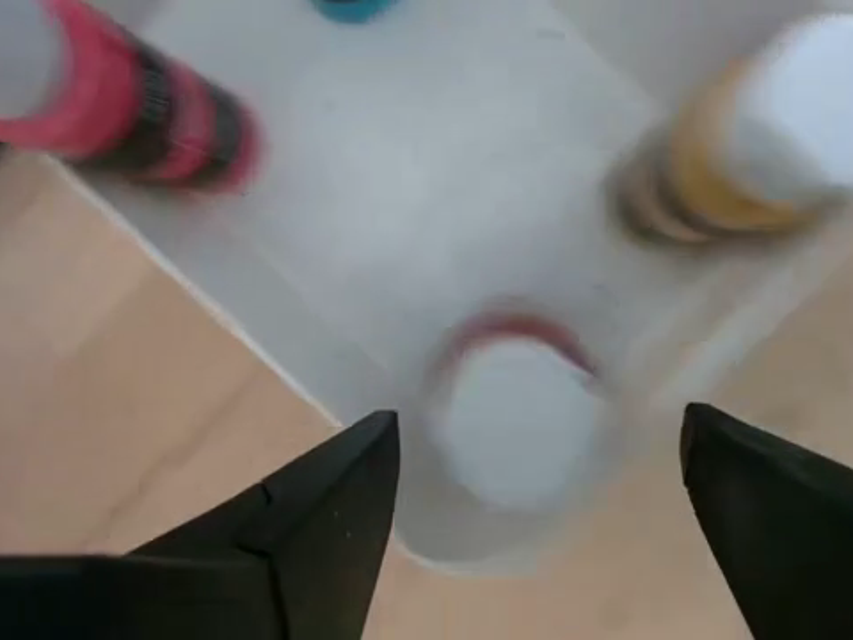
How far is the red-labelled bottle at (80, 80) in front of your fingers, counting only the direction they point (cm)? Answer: 2.8 cm from the fingertips.
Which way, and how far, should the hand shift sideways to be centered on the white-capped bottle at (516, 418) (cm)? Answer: Probably 0.3 cm left.
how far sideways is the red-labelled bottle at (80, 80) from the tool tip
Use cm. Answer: Looks like 9.1 cm left.
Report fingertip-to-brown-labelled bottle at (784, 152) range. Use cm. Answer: It's 6.3 cm.
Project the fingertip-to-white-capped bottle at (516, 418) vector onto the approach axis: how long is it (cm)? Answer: 1.9 cm more.
